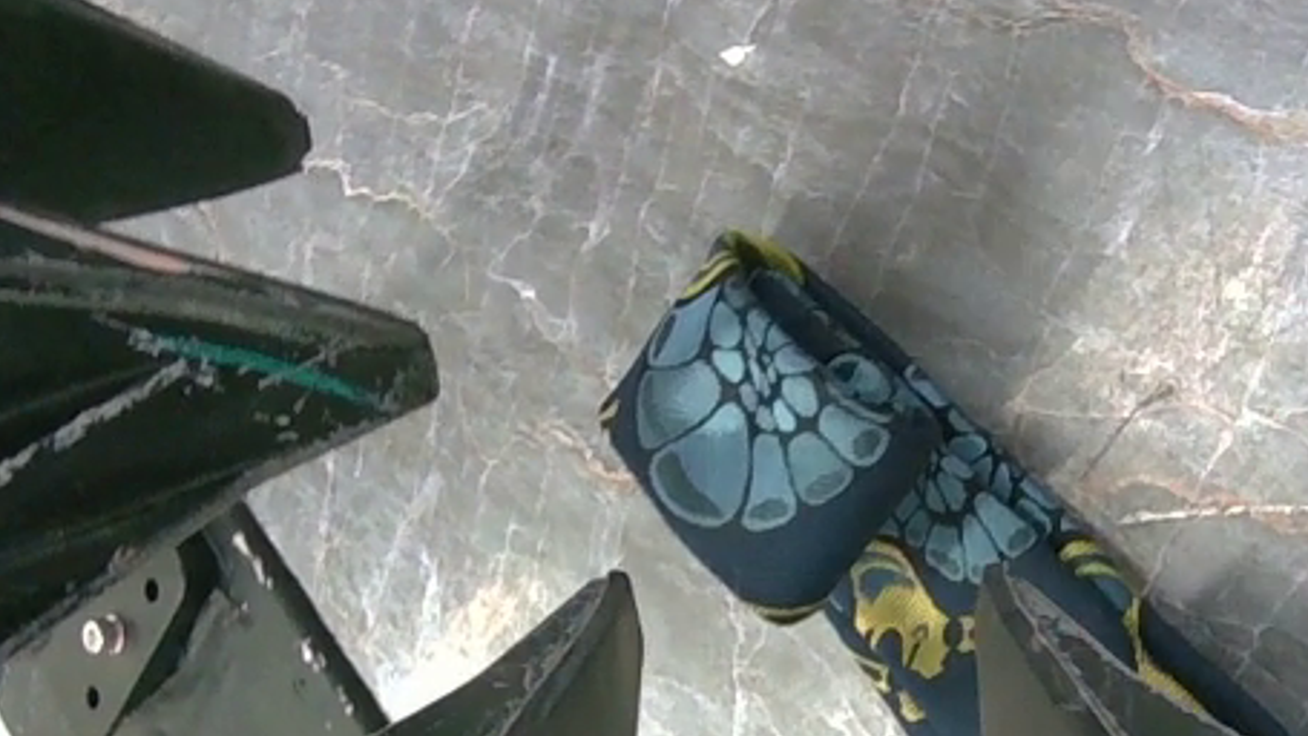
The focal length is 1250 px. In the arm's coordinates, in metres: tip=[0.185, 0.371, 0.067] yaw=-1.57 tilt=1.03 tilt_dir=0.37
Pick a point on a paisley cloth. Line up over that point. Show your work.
Paisley cloth: pixel (837, 490)
Spot straight below the gripper: (969, 582)
Gap right in the picture ≈ -0.008 m
Gap up in the picture ≈ 0.014 m
Picture right, in the arm's axes = (cos(yaw), sin(yaw)) = (cos(-1.57), sin(-1.57)) = (0.001, -1.000)
Picture up, in the arm's axes = (-sin(yaw), cos(yaw)) = (1.000, 0.001)
Move = gap right · picture right + gap up · picture up = -0.008 · (0.001, -1.000) + 0.014 · (1.000, 0.001) = (0.014, 0.008) m
New position = tip + move = (0.185, 0.371) + (0.014, 0.008) = (0.199, 0.379) m
Length of the move = √(0.014² + 0.008²) = 0.016 m
Lined up to begin with (within 0.02 m)? 0.016 < 0.02, so yes
